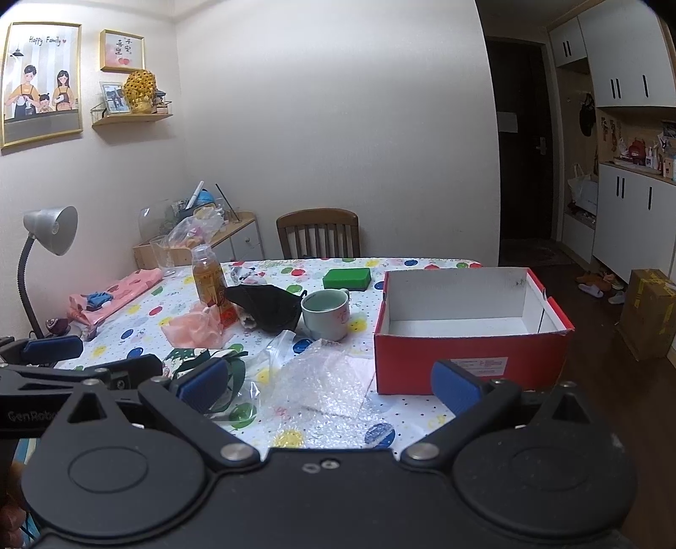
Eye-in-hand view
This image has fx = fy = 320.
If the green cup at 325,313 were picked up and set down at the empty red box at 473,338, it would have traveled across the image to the right.
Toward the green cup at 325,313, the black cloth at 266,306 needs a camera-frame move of 12.1 cm to the right, 0.3 cm down and 11.1 cm back.
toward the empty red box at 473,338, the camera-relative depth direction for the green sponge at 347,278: closer
